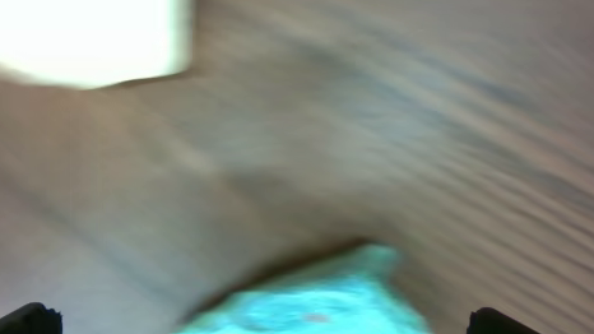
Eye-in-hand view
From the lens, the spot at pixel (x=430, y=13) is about 20.9 centimetres away.
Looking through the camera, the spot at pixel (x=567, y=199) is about 21.9 centimetres away.
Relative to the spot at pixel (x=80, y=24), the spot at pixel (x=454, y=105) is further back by 3.6 centimetres.
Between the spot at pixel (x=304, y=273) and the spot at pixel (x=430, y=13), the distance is 14.6 centimetres.
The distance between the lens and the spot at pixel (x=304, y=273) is 21.8 centimetres.
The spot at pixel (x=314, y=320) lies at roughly 20.4 centimetres from the camera.
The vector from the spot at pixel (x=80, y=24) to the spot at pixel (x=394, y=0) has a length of 14.8 centimetres.
